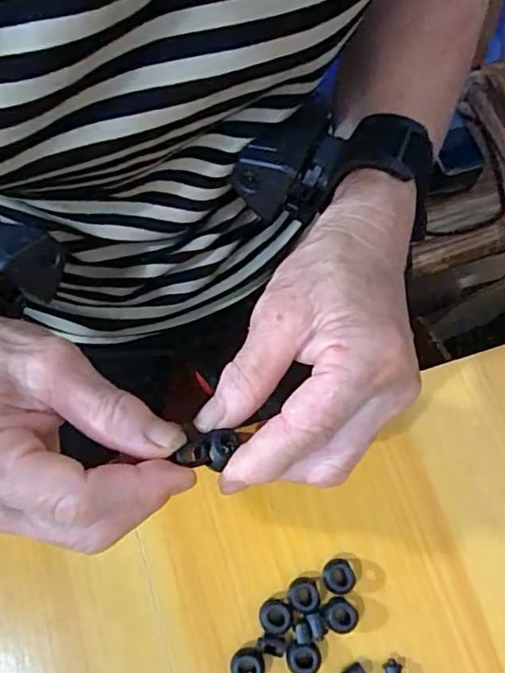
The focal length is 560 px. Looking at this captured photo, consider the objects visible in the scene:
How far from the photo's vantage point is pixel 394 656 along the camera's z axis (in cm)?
29.2

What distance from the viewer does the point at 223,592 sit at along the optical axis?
0.302m

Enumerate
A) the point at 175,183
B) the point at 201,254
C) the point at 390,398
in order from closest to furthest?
the point at 390,398
the point at 175,183
the point at 201,254

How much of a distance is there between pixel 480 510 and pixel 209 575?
0.157m

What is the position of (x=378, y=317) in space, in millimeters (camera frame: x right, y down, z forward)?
(46, -7, 208)

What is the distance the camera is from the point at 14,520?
0.666ft

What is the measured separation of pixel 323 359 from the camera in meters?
0.210

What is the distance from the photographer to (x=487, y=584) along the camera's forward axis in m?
0.304

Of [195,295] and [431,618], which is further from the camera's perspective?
[195,295]

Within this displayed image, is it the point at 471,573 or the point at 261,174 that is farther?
the point at 471,573

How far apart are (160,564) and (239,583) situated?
45mm

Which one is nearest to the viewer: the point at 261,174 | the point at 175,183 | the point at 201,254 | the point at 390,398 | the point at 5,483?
the point at 5,483

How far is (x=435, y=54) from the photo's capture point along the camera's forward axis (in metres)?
0.285

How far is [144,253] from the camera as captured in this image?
1.111 feet

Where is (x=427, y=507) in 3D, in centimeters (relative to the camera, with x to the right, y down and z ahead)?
(9.9, 9.7, 31.7)

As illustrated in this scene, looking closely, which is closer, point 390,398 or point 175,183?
point 390,398

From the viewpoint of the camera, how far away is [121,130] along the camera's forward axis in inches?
9.28

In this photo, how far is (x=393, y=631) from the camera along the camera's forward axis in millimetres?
297

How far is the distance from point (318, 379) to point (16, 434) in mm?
110

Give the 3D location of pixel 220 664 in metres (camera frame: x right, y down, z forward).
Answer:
(-0.017, 0.174, 0.291)

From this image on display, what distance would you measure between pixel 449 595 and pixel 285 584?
8.9cm

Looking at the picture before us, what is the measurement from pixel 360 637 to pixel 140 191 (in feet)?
0.875

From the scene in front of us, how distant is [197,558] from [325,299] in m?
0.174
